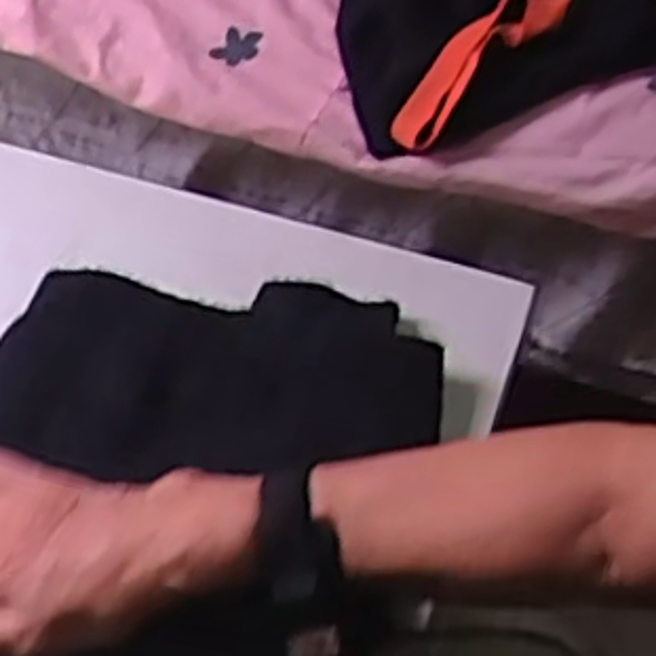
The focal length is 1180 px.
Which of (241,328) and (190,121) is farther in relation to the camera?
(190,121)

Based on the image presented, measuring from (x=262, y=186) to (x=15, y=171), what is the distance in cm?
17.2

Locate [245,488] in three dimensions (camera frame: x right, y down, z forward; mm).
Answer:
(-38, 75, 549)

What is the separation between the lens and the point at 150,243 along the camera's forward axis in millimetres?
798

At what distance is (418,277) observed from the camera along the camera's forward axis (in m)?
0.769

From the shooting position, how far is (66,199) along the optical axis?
792mm

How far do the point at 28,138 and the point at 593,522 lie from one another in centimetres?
55.9

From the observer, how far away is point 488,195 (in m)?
0.751

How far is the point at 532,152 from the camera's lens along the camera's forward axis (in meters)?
0.735

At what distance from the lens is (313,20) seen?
0.792 m

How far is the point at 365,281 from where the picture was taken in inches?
30.92

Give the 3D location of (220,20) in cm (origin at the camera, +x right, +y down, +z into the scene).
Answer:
(-7.3, -20.8, 79.2)

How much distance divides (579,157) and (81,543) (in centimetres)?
38.8

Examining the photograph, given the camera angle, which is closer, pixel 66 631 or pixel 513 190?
pixel 66 631

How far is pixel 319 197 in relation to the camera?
0.817 meters

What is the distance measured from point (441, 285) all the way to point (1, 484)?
319mm

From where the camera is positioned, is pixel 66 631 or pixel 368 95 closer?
pixel 66 631

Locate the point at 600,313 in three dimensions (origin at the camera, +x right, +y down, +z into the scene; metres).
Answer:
(0.182, -0.010, 0.811)

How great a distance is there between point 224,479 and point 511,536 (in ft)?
0.452

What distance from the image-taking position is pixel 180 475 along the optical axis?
22.07 inches

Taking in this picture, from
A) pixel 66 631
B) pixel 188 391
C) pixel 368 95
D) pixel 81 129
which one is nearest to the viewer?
pixel 66 631

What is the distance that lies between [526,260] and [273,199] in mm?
181

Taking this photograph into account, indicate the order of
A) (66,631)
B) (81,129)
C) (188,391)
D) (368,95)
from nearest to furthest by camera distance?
(66,631) → (188,391) → (368,95) → (81,129)
